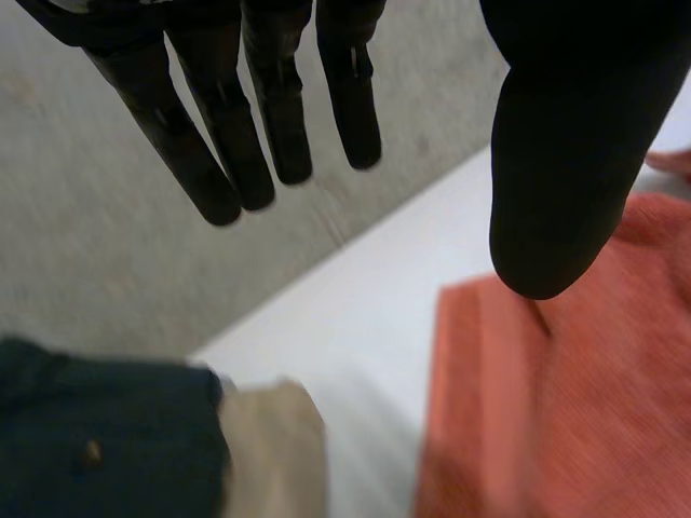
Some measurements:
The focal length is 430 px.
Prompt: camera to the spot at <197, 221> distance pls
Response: About 61.8 centimeters

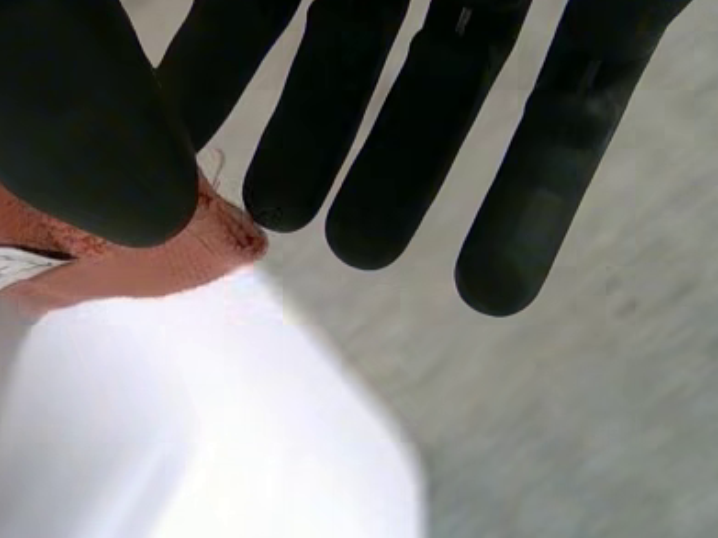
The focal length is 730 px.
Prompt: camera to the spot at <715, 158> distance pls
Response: About 69.7 centimeters

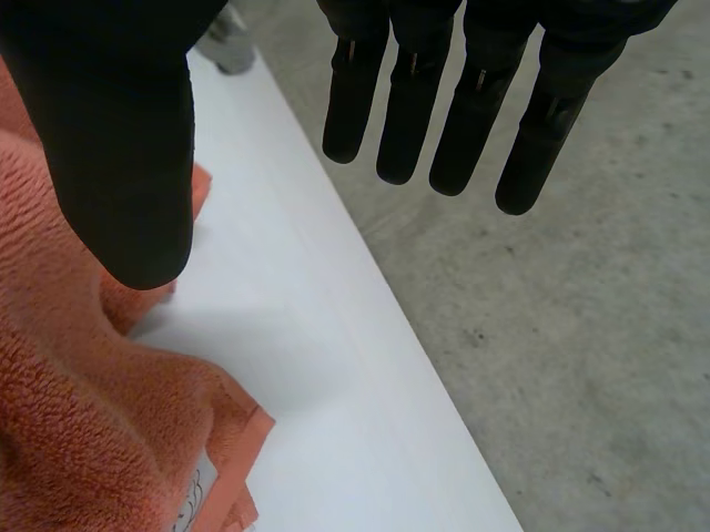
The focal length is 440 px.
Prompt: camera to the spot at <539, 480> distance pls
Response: About 52.4 centimeters

